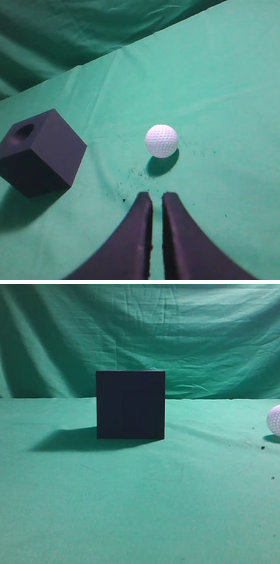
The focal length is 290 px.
Compared with point (99, 18), is point (59, 258) farther from the camera? Answer yes or no. -> No.
Please tell me whether the small white dimpled ball at (161, 140) or point (115, 13) is farther from the camera. -> Point (115, 13).
How far is point (18, 143) from where the picture was taken? A rough figure will do. -> 37 cm.
What's the camera's distance to point (181, 108)? A rough figure will do. -> 38 cm.
Between point (141, 93) and point (250, 258), which is nearer the lens? -> Point (250, 258).
Between the small white dimpled ball at (161, 140) and point (250, 258), how far is it? A rough figure will do. -> 14 cm.
